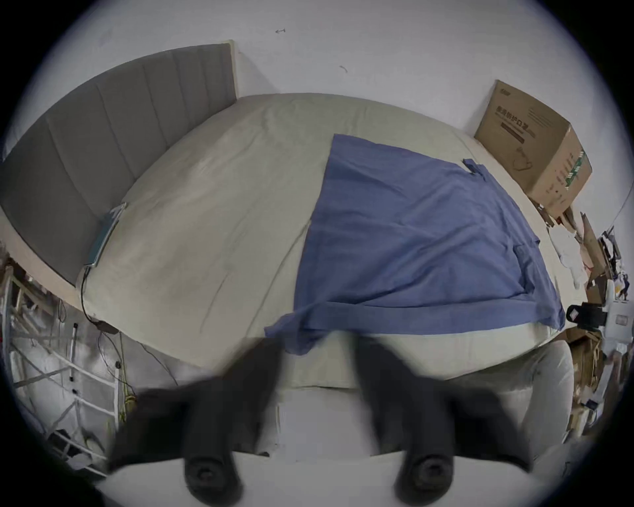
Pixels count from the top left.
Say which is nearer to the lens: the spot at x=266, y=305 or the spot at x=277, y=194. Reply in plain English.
The spot at x=266, y=305, it seems.

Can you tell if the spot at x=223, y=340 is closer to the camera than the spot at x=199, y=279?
yes

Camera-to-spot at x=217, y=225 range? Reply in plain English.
Somewhere near 24 cm.

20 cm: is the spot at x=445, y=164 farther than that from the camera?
yes

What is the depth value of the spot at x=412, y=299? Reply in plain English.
Approximately 19 cm.

